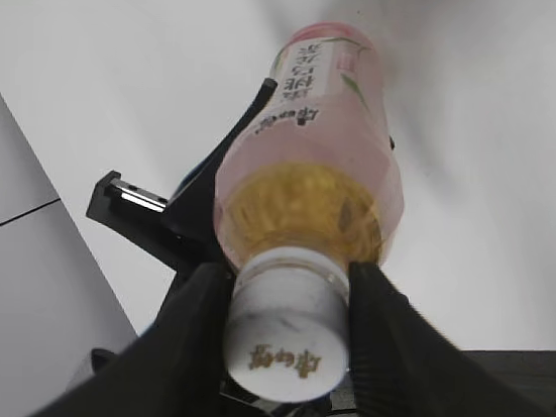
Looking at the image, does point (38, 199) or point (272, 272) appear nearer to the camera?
point (272, 272)

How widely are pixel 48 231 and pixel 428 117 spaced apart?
0.614 meters

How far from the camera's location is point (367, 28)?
30.4 cm

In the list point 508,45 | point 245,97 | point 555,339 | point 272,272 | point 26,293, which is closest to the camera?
point 272,272

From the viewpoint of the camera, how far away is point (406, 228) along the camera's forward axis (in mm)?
361

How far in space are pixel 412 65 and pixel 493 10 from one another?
5.5cm

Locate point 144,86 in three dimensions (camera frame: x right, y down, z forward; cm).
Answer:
(-12.6, -11.6, 47.2)

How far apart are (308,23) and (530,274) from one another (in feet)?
0.716

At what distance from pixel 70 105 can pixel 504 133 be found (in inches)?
18.83

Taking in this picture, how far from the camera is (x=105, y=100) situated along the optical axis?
1.722ft

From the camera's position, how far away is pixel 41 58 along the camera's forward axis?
564mm

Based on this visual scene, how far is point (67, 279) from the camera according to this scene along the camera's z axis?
755mm

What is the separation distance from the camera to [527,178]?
0.288 meters

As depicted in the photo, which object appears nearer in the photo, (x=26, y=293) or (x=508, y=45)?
(x=508, y=45)

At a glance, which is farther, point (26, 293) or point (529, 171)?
point (26, 293)

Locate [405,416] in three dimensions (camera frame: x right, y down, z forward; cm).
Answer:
(1.7, 2.8, 6.9)

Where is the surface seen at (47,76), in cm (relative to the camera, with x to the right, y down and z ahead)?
(-26.2, -15.1, 57.5)

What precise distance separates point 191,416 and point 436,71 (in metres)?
0.262

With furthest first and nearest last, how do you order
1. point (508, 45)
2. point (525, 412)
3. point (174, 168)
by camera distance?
point (174, 168) → point (508, 45) → point (525, 412)

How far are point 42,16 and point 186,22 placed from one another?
0.216 metres

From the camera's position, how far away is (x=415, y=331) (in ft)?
0.282

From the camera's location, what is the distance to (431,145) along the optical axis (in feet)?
1.035

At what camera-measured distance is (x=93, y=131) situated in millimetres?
574
